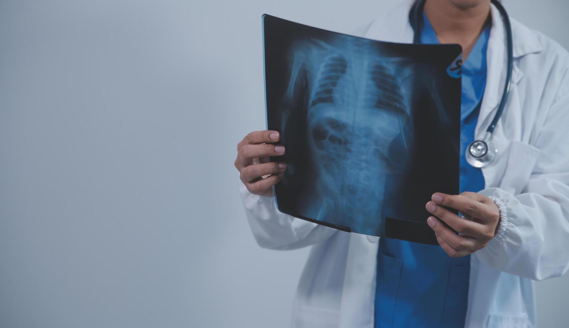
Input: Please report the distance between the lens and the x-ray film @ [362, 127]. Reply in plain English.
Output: About 89.8cm from the camera.
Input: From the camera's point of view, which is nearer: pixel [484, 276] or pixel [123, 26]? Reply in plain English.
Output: Pixel [484, 276] is in front.
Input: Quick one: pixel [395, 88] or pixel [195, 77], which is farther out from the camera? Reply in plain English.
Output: I'd go with pixel [195, 77].
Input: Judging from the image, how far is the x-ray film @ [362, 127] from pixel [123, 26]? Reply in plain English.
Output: Estimated: 59.2cm.
